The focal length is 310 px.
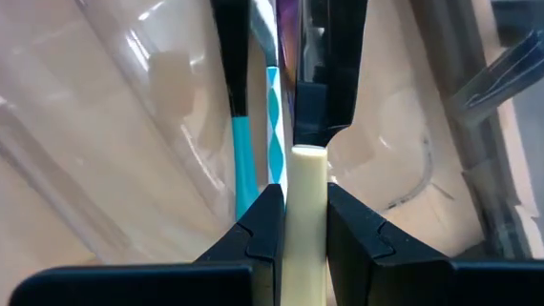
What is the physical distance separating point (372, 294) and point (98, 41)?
6.50 inches

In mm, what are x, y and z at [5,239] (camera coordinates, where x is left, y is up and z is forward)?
(159, -52, 188)

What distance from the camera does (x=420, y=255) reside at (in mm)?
60

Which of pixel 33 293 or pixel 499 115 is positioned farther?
pixel 499 115

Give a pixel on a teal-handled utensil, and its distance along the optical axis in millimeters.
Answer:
(243, 159), 181 millimeters

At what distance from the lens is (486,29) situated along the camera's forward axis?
6.56 inches

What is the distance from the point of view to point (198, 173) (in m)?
0.188

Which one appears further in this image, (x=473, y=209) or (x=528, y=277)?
(x=473, y=209)

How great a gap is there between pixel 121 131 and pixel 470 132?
0.667 feet

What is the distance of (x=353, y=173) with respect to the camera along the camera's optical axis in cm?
19.4

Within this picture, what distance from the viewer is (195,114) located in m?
0.175

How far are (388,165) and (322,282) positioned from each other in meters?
0.124

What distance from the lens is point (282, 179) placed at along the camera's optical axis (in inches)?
7.16

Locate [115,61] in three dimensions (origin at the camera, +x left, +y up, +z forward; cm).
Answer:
(8.1, 4.7, 16.0)

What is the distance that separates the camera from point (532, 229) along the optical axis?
0.210 m

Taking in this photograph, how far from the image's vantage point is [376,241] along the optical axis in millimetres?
66

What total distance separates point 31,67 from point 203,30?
8.8 cm

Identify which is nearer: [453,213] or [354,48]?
[354,48]
